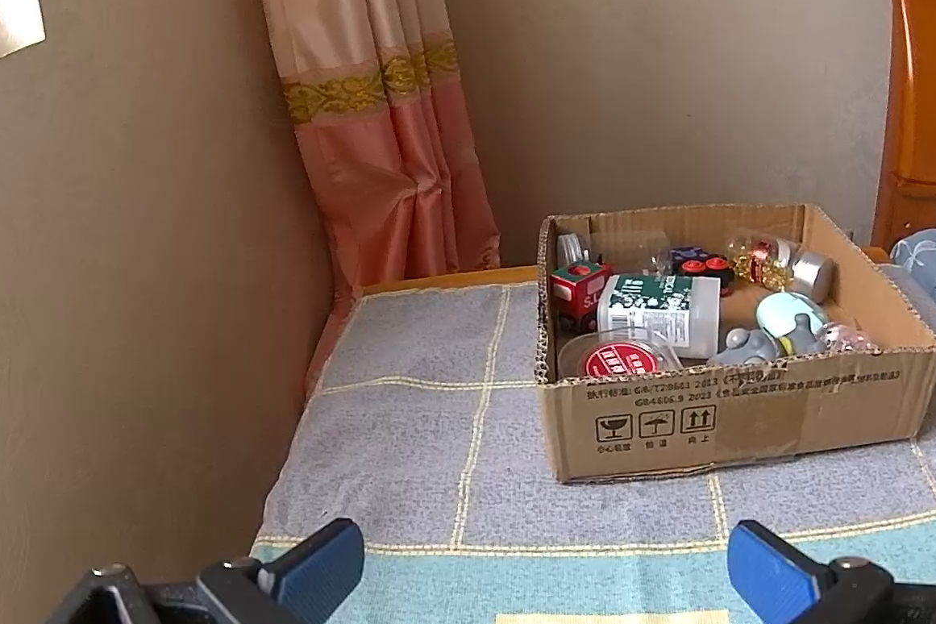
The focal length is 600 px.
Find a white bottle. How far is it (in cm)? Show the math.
Pixel: (671, 306)
Endpoints: (597, 312), (719, 319)
Apparent span = √((719 − 597)² + (319 − 312)²) = 122 px
Actual span ≈ 8.3 cm
Distance from the camera = focal length × actual span ÷ apparent span = 600 × 8.3 ÷ 122 = 40.8 cm
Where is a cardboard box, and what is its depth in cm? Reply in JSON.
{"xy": [694, 419], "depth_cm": 33.6}
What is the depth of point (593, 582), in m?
0.312
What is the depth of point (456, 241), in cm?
90.2
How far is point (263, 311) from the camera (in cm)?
70.8
